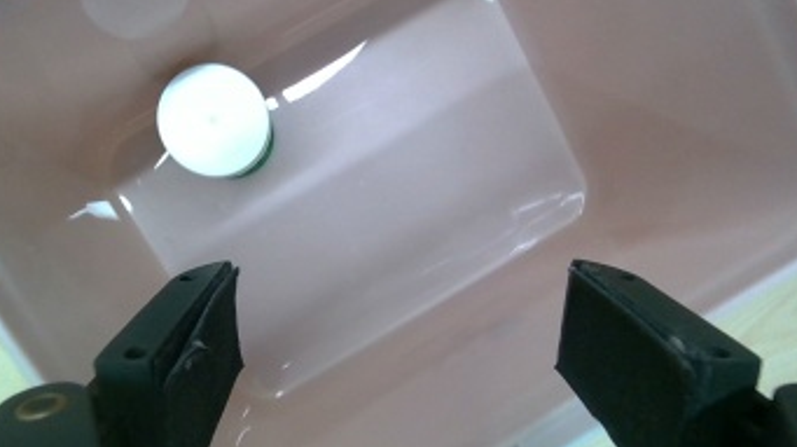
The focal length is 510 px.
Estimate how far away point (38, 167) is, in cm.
17.4
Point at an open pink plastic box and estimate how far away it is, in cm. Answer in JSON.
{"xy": [674, 132], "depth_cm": 19.3}
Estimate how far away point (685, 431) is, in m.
0.069
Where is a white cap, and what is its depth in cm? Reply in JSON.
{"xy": [213, 120], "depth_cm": 18.4}
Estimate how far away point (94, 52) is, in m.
0.160
